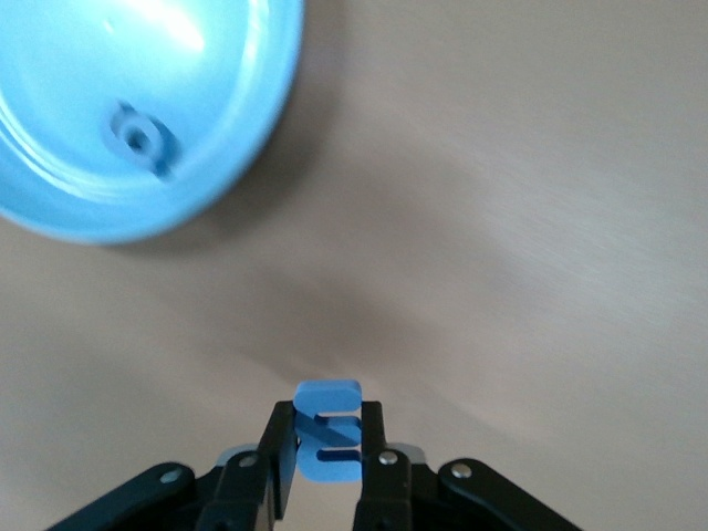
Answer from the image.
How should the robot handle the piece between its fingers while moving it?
Keep a steady, gentle grip on its sides so that it doesn't slip or twist.

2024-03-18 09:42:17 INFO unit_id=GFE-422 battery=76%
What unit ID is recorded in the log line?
GFE-422

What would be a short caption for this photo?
Gripper holding blue S-shaped piece near dish

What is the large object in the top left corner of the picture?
It is a round, shiny blue dish, like a plate or shallow bowl.

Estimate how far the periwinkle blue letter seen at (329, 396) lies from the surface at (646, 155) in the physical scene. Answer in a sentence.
The distance from the surface at (646, 155) to the periwinkle blue letter seen at (329, 396) is 16.3 centimetres.

